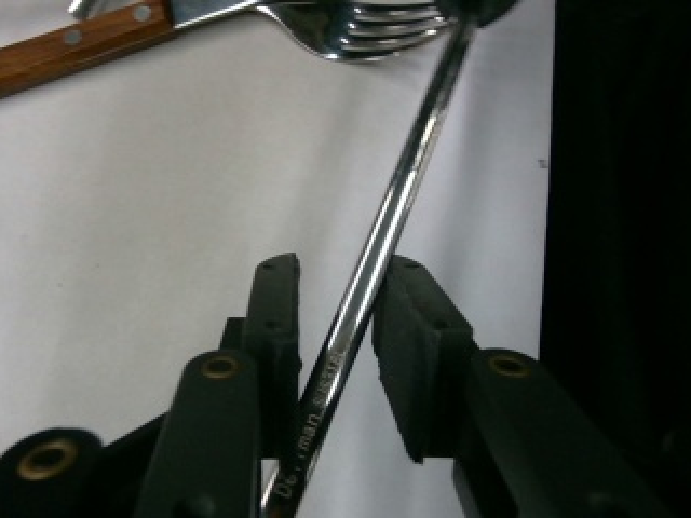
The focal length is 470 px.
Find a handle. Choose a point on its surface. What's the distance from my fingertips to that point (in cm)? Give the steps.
Where the fingertips would meet: pixel (340, 286), depth ≈ 11.2 cm
Handle: pixel (22, 65), depth ≈ 17.0 cm
Ahead = object depth - fingertip depth = 17.0 - 11.2 = 5.8 cm
Right of the fingertips ≈ -11.1 cm
Down from the fingertips ≈ -7.7 cm
Total distance = √(ahead² + right² + down²) = √(5.8² + (-11.1)² + (-7.7)²) = 14.7 cm
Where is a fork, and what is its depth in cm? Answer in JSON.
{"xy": [346, 31], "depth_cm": 16.1}
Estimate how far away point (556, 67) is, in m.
0.156
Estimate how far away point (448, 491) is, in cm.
13.0
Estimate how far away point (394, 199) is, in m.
0.096
